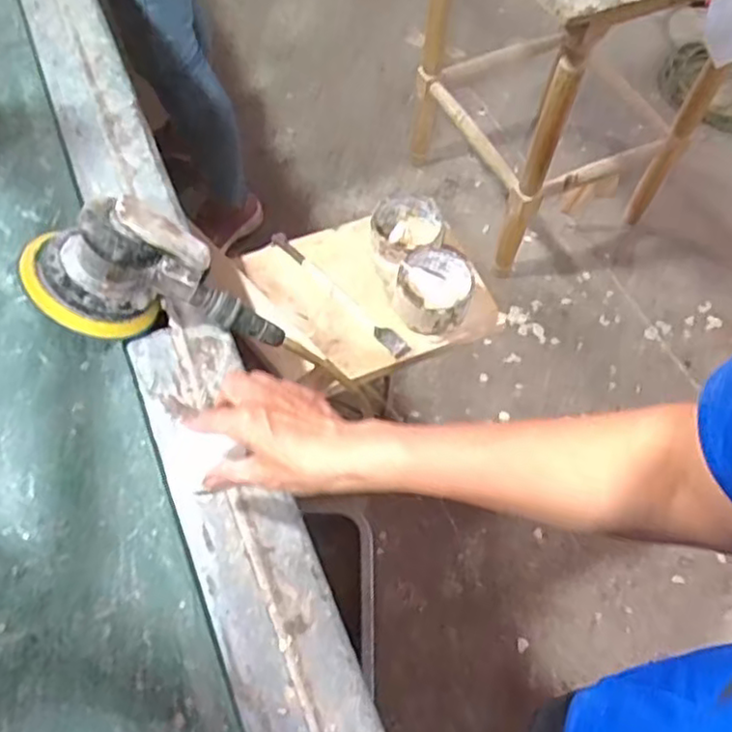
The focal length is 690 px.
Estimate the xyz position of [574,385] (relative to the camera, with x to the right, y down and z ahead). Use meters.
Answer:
(0.402, 0.038, 1.339)

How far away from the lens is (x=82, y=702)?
46.4 cm

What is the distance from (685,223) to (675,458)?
1408 mm

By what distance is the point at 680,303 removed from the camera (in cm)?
146.5

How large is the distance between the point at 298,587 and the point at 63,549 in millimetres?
177

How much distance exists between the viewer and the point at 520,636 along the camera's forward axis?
114.0 centimetres

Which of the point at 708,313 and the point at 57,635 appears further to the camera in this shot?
the point at 708,313

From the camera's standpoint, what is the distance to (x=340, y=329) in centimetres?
74.8

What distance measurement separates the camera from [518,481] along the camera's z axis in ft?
1.306

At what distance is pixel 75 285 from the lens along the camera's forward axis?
570 mm

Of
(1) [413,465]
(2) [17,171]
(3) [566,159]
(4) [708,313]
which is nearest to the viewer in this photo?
(1) [413,465]

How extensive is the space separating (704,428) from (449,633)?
3.100 ft

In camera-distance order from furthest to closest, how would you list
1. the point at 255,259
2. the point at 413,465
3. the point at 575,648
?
1. the point at 575,648
2. the point at 255,259
3. the point at 413,465

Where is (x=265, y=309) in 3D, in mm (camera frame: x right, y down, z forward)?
(-108, -60, 738)

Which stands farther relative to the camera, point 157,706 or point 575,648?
point 575,648

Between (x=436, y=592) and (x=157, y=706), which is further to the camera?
(x=436, y=592)

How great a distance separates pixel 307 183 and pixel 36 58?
0.850 m

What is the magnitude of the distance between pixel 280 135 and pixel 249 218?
27.2cm

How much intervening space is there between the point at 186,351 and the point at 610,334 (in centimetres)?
104.4

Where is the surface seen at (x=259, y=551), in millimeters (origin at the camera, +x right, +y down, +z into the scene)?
(-80, 140, 521)

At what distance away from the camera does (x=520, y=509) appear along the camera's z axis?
1.346 feet

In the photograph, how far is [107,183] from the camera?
688 mm

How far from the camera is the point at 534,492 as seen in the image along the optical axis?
39.4cm
